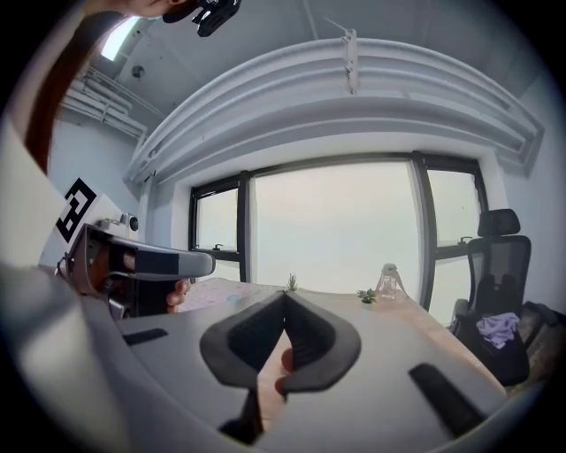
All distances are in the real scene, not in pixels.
**Question:** Distance, point x=249, y=239 to point x=165, y=234?
**Answer:** around 1.21 meters

**Question:** If you measured straight from point x=292, y=190 to point x=271, y=243 with a ruler, what would you get?
**Answer:** around 0.55 meters

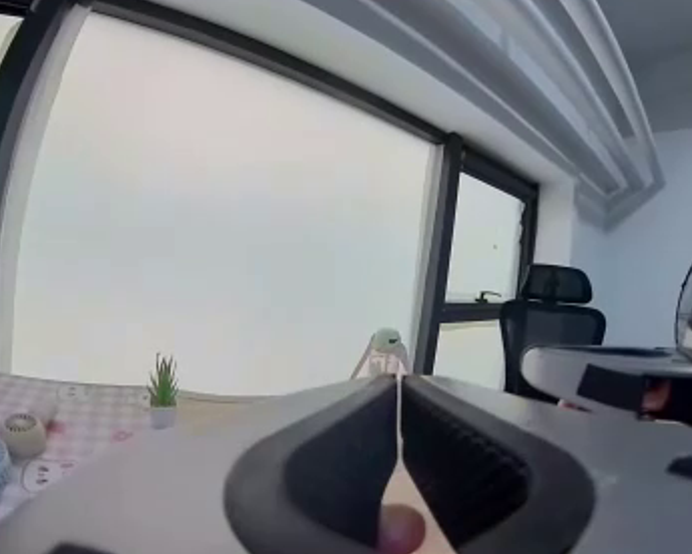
**Question:** Distance, point x=608, y=131 to point x=446, y=159?
**Answer:** around 1.02 meters

**Question:** If you measured straight from point x=548, y=444 to point x=500, y=271 with a ruler, what would you get?
**Answer:** around 1.90 meters

